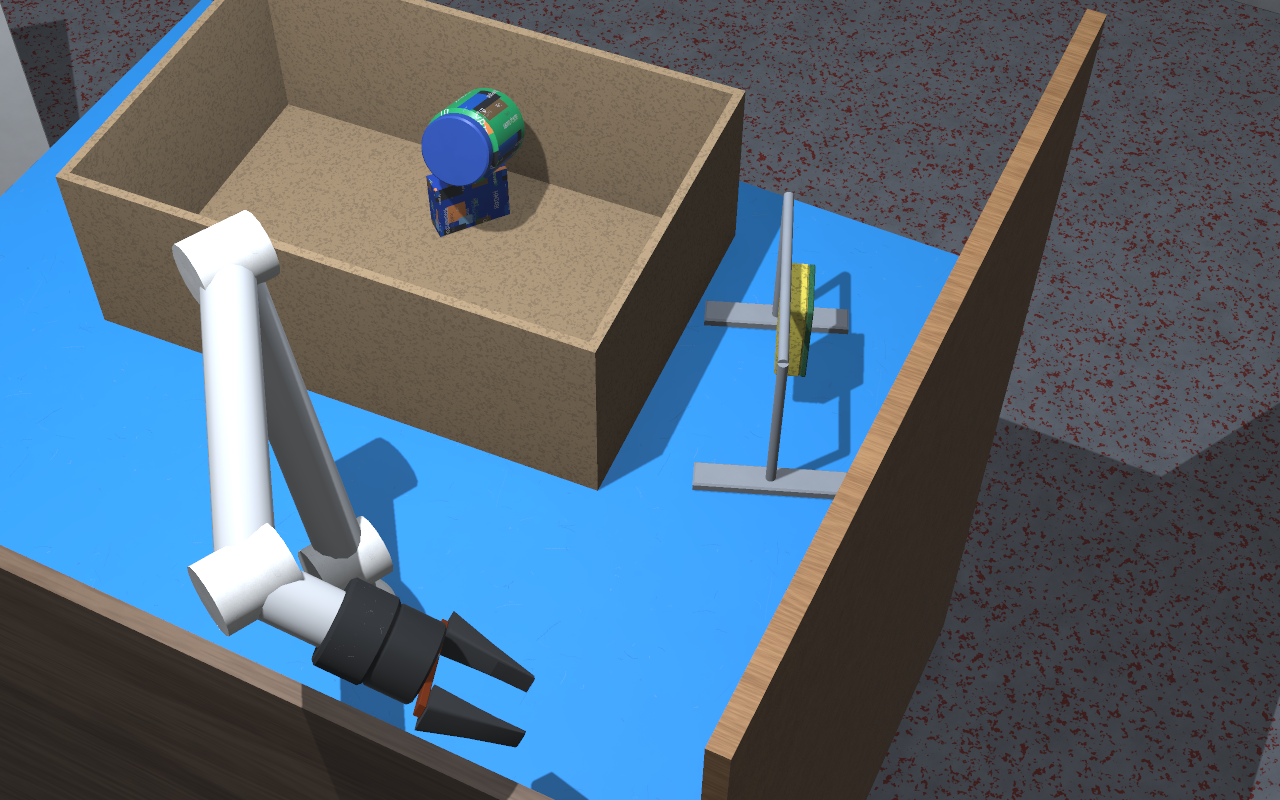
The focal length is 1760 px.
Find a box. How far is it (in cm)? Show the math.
Pixel: (467, 202)
Opposite edges: (430, 206), (508, 195)
Size in pixels = √((508 - 430)² + (206 - 195)²) = 79 px
Physical size ≈ 9.5 cm
Distance from the camera = focal length · physical size / size in pixels = 1760 · 9.5 / 79 = 211.6 cm
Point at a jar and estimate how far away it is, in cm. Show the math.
Pixel: (472, 137)
Opposite edges: (429, 169), (516, 107)
Size in pixels = √((516 - 429)² + (169 - 107)²) = 107 px
Physical size ≈ 12.2 cm
Distance from the camera = focal length · physical size / size in pixels = 1760 · 12.2 / 107 = 200.7 cm
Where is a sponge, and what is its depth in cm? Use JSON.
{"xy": [799, 318], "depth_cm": 176.8}
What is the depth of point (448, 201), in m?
2.01
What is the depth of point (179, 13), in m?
3.49
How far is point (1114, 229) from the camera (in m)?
3.13
